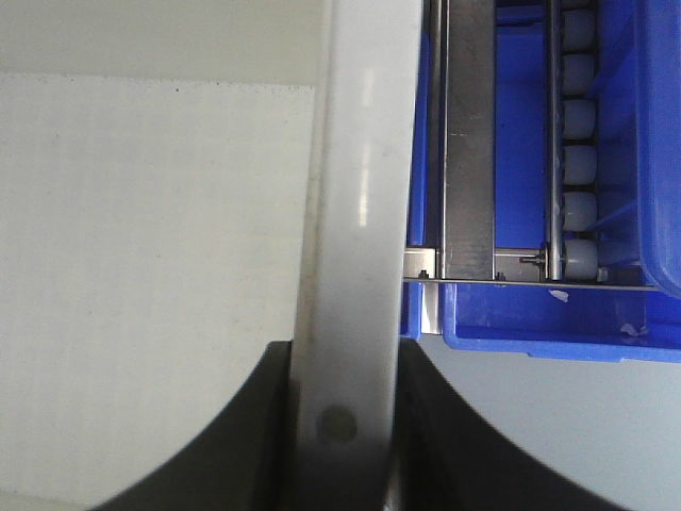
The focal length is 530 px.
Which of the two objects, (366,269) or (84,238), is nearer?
(366,269)

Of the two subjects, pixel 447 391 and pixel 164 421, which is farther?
pixel 164 421

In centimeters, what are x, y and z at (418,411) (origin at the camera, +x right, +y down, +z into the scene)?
(1.2, 2.8, 8.5)

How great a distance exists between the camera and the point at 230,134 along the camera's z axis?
296 millimetres

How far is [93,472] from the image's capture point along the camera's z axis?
12.53 inches

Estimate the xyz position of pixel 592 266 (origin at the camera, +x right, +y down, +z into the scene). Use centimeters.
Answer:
(16.0, 1.8, 33.9)

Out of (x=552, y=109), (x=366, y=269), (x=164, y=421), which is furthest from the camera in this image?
(x=552, y=109)

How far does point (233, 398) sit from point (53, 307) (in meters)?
0.269

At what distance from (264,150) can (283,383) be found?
217 millimetres

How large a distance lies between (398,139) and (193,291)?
241mm

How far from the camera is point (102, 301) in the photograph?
0.308m

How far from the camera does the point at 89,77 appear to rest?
0.325m

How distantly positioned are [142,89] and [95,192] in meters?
0.067

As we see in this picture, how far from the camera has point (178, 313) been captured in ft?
0.981

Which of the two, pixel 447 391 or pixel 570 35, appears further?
pixel 570 35

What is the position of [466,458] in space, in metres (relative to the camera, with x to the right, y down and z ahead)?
(0.016, 0.029, 0.070)

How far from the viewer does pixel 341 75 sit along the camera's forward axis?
0.268ft

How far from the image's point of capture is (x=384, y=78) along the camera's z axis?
8.2 centimetres

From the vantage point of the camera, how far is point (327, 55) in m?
0.081

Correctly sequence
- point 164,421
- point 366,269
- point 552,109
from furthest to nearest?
point 552,109, point 164,421, point 366,269

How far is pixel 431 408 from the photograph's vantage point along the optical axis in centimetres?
8.4

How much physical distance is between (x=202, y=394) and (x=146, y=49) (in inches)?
7.98

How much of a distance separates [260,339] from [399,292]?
237 mm
